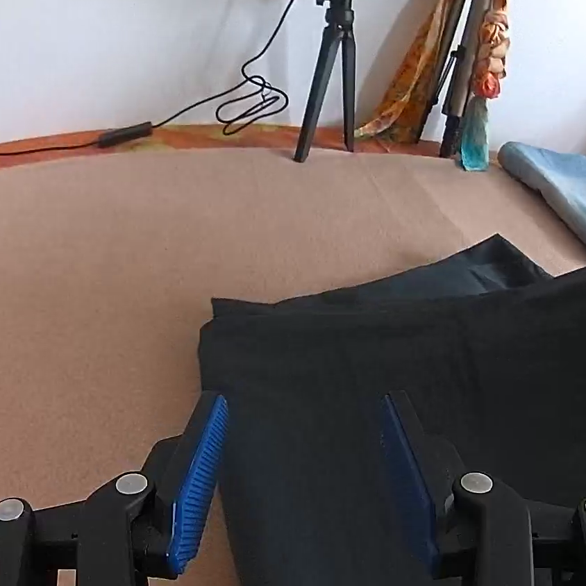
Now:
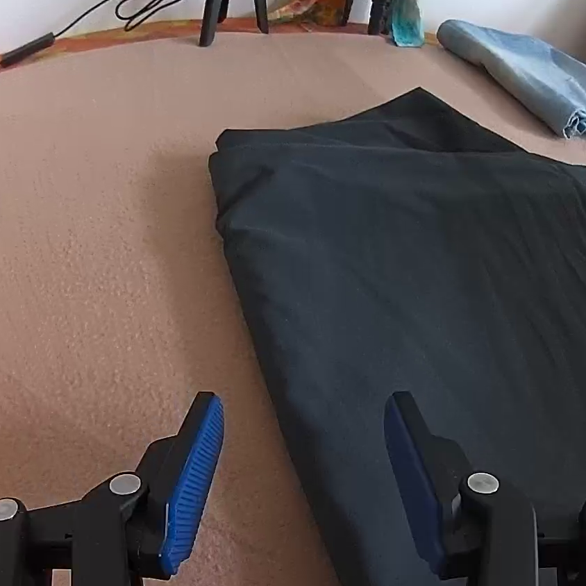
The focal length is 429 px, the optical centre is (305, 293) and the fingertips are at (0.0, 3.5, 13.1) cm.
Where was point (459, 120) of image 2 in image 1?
[529, 266]
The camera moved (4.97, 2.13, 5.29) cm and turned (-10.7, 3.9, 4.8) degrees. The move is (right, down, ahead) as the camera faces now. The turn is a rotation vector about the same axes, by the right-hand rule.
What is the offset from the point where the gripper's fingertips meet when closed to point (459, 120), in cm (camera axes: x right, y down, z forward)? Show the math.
Same point in image 1: (529, 266)
Lens distortion: too large to triangulate
Estimated depth ≈ 27.0 cm
Right of the camera ≈ 10.8 cm
Down from the camera ≈ -12.2 cm
Offset = (right, down, depth) − fingertips = (10.8, -12.2, 27.0) − (0.0, 3.5, 13.1) = (10.8, -15.7, 13.9) cm
Would the fingertips close on that exact spot? no
